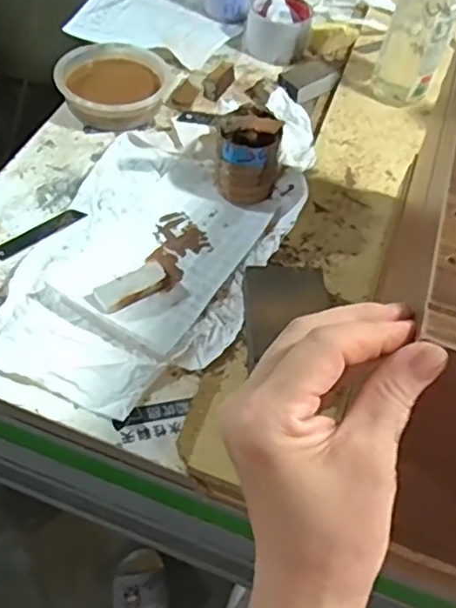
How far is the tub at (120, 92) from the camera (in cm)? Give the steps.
Edge pixels: (53, 79), (173, 79)
True span ≈ 13.9 cm
Span in the image = 173 - 53 = 120 px
Focal length ≈ 630 px
Distance = focal length × true span / span in the image = 630 × 13.9 / 120 = 73.0 cm
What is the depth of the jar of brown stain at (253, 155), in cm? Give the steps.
Edge pixels: (251, 105), (245, 206)
True span ≈ 10.3 cm
Span in the image = √((251 - 245)² + (206 - 105)²) = 101 px
Distance = focal length × true span / span in the image = 630 × 10.3 / 101 = 64.2 cm
